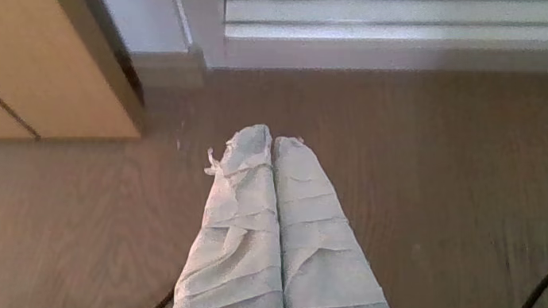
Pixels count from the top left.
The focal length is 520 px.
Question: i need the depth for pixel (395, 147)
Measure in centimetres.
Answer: 75.4 cm from the camera.

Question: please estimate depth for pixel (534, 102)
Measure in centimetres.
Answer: The camera is 78.4 cm from pixel (534, 102).

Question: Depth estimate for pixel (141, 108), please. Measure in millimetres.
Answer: The depth is 723 mm.

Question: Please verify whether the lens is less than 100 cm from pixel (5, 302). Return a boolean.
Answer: true

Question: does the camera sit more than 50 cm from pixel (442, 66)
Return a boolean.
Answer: true

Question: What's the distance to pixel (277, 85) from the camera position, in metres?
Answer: I'd estimate 0.786 m.

